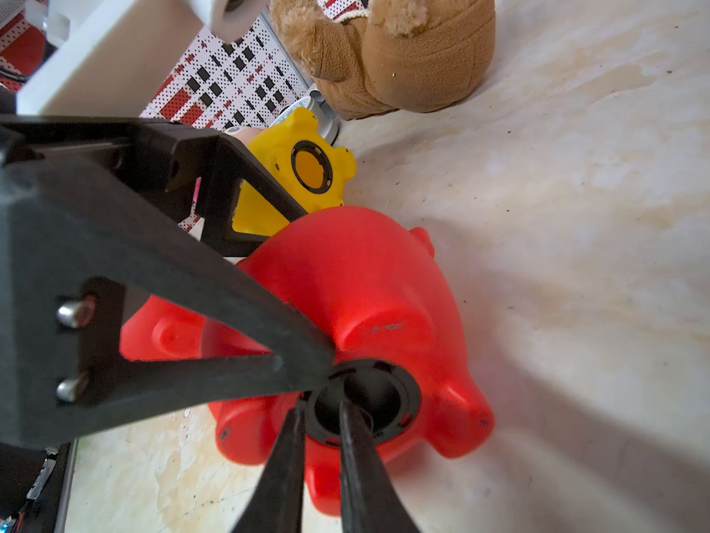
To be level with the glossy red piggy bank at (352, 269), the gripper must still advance 2.2 centimetres.
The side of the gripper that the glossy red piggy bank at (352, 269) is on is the right.
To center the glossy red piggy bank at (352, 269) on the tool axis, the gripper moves 1.0 centimetres right and 4.3 centimetres up.
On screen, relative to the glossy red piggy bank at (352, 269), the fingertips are lower.
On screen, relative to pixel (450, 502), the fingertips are higher.
